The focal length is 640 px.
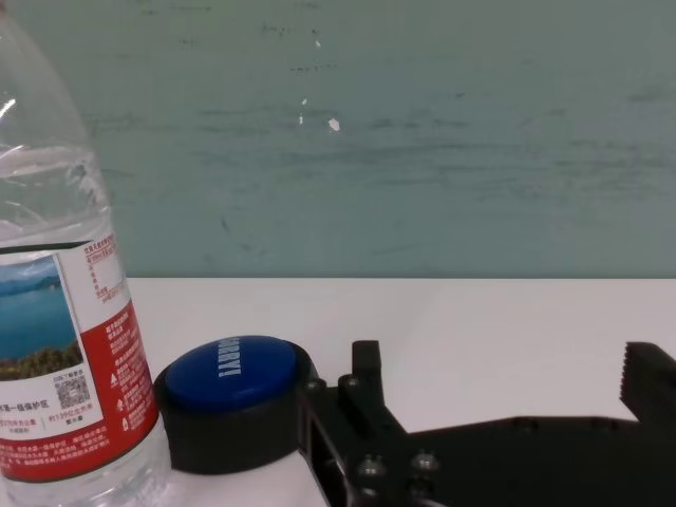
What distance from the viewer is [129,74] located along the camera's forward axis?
513mm

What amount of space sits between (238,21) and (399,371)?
0.938ft

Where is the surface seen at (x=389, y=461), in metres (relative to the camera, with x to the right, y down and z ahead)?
(0.007, 0.032, 0.105)

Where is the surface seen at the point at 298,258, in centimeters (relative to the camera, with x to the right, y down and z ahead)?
(-4.1, -0.4, 52.8)

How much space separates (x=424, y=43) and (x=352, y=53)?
52 mm

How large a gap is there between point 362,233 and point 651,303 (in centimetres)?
21.0

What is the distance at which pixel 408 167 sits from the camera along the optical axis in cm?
47.7

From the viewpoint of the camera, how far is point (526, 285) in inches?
18.40

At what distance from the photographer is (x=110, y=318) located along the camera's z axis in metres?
0.238

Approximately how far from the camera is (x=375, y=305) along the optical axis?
459mm

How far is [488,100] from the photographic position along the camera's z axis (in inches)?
17.53

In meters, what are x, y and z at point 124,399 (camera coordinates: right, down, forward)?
(-0.085, 0.052, 0.245)

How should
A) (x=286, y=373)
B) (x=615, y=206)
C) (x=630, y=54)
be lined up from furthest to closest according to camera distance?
(x=615, y=206) > (x=630, y=54) > (x=286, y=373)

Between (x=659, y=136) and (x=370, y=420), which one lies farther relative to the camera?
(x=659, y=136)

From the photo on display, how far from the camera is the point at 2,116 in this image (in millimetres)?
211

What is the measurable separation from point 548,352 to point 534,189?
136mm

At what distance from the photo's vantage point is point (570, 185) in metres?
0.449

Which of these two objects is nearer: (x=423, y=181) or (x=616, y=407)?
(x=616, y=407)

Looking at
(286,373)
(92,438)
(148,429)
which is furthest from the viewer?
(286,373)

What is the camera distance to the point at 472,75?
442 mm

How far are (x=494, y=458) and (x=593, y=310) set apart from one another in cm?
33.9

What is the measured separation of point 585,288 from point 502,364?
0.413 ft

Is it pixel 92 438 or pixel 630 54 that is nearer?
pixel 92 438
